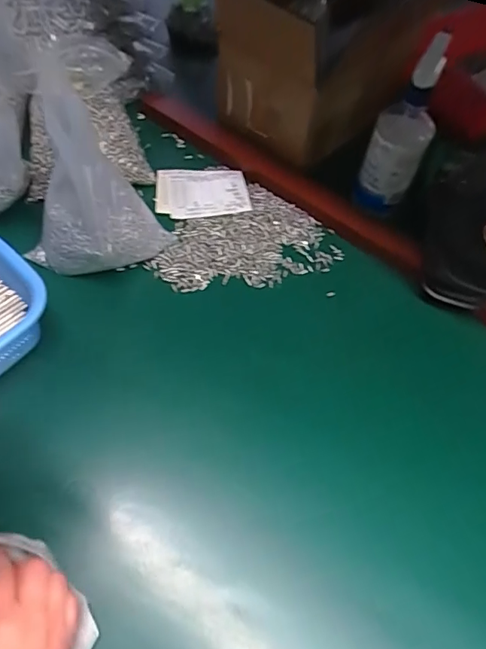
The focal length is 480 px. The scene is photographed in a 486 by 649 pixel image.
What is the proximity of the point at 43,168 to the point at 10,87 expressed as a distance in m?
0.149

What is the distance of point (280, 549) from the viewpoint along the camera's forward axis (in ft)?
2.066

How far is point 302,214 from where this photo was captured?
66.0 centimetres

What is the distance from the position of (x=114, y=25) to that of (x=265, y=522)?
2.338ft

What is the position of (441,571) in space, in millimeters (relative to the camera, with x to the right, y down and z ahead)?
(255, 316, 618)

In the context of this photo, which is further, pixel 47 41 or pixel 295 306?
pixel 47 41

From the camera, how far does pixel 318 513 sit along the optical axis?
628 mm

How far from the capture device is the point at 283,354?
0.588 metres

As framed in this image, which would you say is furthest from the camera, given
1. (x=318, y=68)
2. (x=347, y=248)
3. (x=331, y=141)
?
(x=331, y=141)

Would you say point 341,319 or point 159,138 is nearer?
point 341,319

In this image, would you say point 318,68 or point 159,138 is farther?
point 159,138

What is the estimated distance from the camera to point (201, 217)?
64.6 cm

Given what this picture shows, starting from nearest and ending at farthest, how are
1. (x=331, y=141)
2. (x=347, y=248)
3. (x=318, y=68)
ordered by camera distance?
1. (x=318, y=68)
2. (x=347, y=248)
3. (x=331, y=141)

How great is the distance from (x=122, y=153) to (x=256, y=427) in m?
0.397

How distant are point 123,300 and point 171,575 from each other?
35.2 centimetres

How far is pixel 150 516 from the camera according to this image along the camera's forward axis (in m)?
0.600

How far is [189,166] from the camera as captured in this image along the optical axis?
2.297 ft

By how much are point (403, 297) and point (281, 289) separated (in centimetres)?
14.9

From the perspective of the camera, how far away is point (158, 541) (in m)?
0.605

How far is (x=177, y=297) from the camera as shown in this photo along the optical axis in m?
0.587

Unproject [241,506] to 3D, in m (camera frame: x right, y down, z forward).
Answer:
(-0.002, 0.232, 0.616)

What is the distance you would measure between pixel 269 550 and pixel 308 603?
8.4cm

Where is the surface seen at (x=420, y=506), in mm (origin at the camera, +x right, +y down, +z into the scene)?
(230, 236, 626)
